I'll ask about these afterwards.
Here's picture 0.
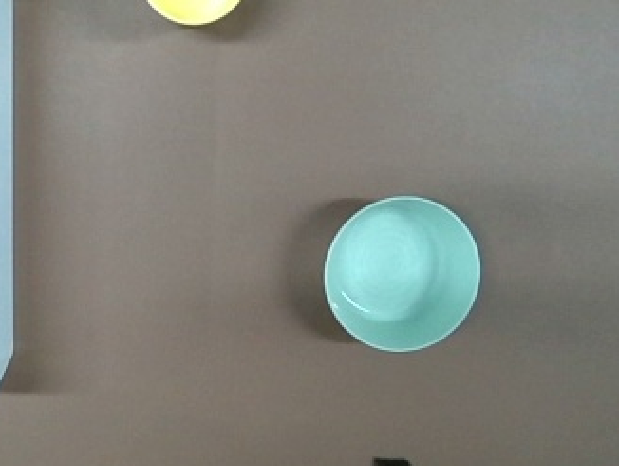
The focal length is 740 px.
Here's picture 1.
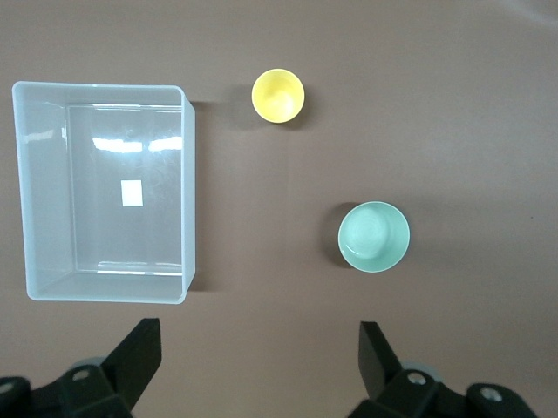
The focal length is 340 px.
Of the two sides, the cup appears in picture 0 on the right.
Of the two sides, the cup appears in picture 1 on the right.
